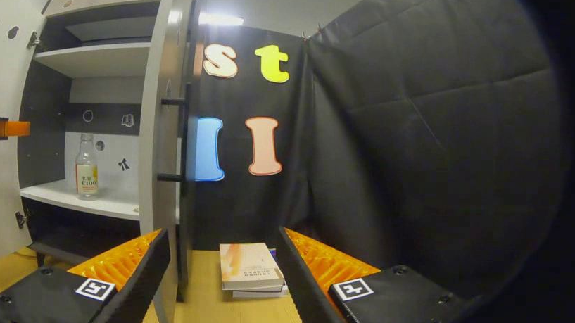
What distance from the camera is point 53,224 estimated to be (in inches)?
17.04

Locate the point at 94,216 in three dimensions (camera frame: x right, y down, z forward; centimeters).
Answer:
(-69.1, 27.1, 58.3)

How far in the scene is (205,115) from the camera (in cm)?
88.9

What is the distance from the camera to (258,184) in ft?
3.36

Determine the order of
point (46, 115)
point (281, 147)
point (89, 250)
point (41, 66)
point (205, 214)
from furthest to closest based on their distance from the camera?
point (281, 147) > point (205, 214) > point (89, 250) > point (46, 115) > point (41, 66)

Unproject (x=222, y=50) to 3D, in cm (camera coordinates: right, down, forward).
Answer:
(-29.5, -63.1, 95.1)

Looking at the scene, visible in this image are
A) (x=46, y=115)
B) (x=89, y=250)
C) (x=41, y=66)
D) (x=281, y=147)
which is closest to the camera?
(x=41, y=66)

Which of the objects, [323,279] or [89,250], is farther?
[89,250]

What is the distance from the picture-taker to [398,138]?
28.72 inches

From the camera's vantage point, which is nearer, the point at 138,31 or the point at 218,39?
the point at 138,31

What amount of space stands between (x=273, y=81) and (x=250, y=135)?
36.5 cm

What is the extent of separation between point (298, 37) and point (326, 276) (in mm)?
1466

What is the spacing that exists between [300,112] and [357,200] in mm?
589

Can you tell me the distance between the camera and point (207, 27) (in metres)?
0.93

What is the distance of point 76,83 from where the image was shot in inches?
18.39

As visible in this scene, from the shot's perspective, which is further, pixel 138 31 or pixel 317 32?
pixel 317 32

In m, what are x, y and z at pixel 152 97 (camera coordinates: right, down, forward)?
(-0.131, -0.072, 0.182)

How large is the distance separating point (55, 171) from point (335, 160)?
1145mm

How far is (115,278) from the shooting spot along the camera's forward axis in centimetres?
6.8

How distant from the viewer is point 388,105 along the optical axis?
757mm

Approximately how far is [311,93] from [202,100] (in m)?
0.59

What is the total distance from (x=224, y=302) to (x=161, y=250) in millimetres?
623

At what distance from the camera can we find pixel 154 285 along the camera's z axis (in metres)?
0.09
